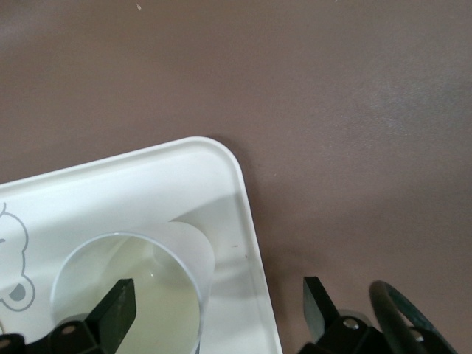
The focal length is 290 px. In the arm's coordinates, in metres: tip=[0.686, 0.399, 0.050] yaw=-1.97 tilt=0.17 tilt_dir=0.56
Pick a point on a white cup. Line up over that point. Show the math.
White cup: at (174, 299)
Spot straight below the gripper: (232, 256)
Error right in the picture ≈ -0.039 m
Error up in the picture ≈ -0.027 m
Picture right, in the arm's axes = (cos(yaw), sin(yaw)) = (cos(-1.97), sin(-1.97)) = (-0.389, -0.921)
Picture up, in the arm's axes = (-sin(yaw), cos(yaw)) = (0.921, -0.389)
Move = error right * picture right + error up * picture up = -0.039 * (-0.389, -0.921) + (-0.027) * (0.921, -0.389) = (-0.010, 0.046) m
Target = tip + move = (0.686, 0.399) + (-0.010, 0.046) = (0.676, 0.445) m
Distance to move = sqrt((-0.010)^2 + 0.046^2) = 0.047 m
Already lined up (within 0.02 m)? 0.047 >= 0.02, so no
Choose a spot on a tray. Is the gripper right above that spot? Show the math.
Tray: at (187, 181)
Spot straight below the gripper: (232, 256)
Error right in the picture ≈ -0.033 m
Error up in the picture ≈ 0.057 m
Picture right, in the arm's axes = (cos(yaw), sin(yaw)) = (cos(-1.97), sin(-1.97)) = (-0.389, -0.921)
Picture up, in the arm's axes = (-sin(yaw), cos(yaw)) = (0.921, -0.389)
Move = error right * picture right + error up * picture up = -0.033 * (-0.389, -0.921) + 0.057 * (0.921, -0.389) = (0.065, 0.008) m
Target = tip + move = (0.686, 0.399) + (0.065, 0.008) = (0.751, 0.407) m
Distance to move = sqrt(0.065^2 + 0.008^2) = 0.065 m
Lined up (within 0.02 m)? 0.065 >= 0.02, so no
